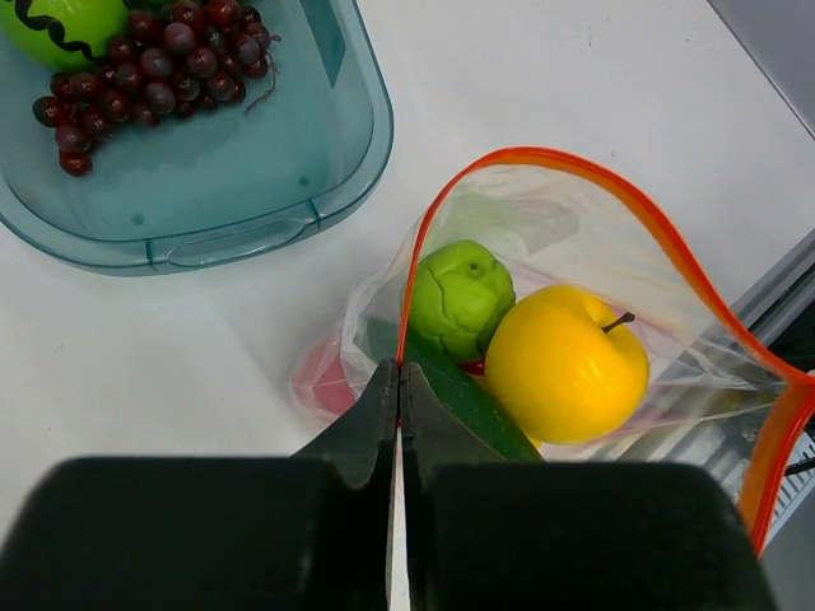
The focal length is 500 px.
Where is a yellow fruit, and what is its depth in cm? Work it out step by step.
Position in the image: (569, 381)
Edges: (514, 307), (616, 426)
Apparent span = sqrt((616 - 514)^2 + (426 - 307)^2) = 157 px
Actual span ≈ 7.5 cm
Distance = focal length * actual span / apparent span = 500 * 7.5 / 157 = 23.9 cm
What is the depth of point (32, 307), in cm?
34.1
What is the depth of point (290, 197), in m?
0.400
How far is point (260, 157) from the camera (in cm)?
40.0
